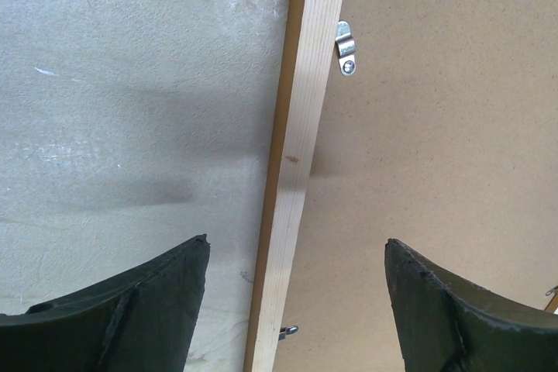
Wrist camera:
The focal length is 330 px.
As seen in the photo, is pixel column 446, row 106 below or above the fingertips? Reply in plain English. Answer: Pixel column 446, row 106 appears above the fingertips in the photo.
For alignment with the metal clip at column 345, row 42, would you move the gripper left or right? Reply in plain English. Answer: I'd say right.
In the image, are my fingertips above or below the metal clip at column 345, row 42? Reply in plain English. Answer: The fingertips appear below the metal clip at column 345, row 42 in the image.
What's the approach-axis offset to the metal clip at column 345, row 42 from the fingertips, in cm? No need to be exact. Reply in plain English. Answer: 7 centimeters in the pointing direction.
